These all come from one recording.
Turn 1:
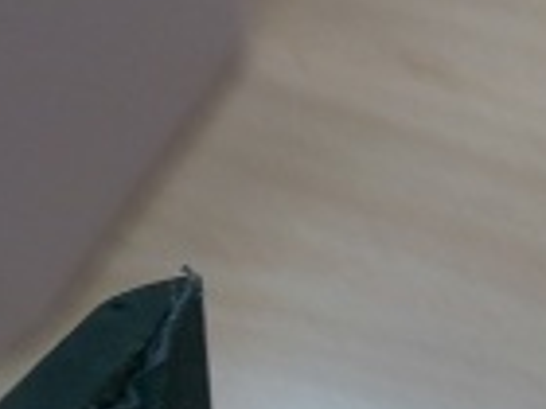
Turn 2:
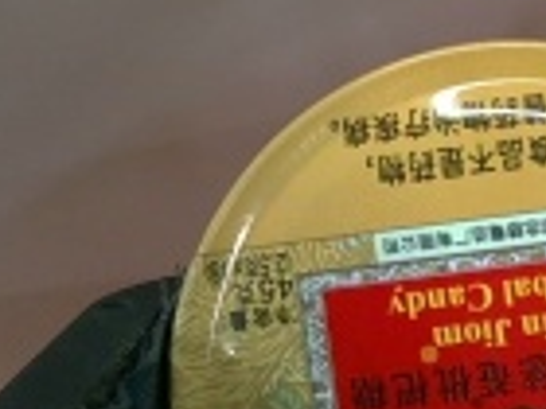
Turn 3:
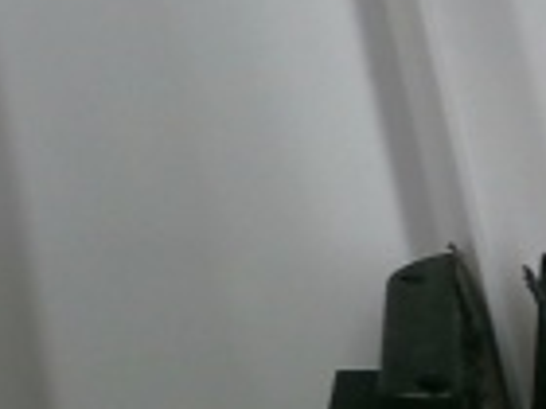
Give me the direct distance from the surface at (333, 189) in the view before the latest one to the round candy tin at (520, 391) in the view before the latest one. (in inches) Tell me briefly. Estimated: 1.0 inches.
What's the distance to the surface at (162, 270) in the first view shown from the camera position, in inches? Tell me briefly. Somewhere near 10.1 inches.
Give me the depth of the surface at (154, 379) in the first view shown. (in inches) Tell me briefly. Approximately 3.2 inches.
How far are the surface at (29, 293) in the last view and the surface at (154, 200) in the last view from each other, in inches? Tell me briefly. Straight line: 1.4 inches.
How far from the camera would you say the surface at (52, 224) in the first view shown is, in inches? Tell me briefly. 9.4 inches, roughly.
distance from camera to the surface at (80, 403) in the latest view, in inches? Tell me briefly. Looks like 7.5 inches.
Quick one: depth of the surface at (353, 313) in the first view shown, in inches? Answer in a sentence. The depth is 9.3 inches.
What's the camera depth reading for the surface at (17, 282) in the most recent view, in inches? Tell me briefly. Maybe 8.0 inches.
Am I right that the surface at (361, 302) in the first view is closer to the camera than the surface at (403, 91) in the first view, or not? Yes
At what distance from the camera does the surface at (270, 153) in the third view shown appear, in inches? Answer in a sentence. The surface at (270, 153) in the third view shown sits about 7.8 inches away.
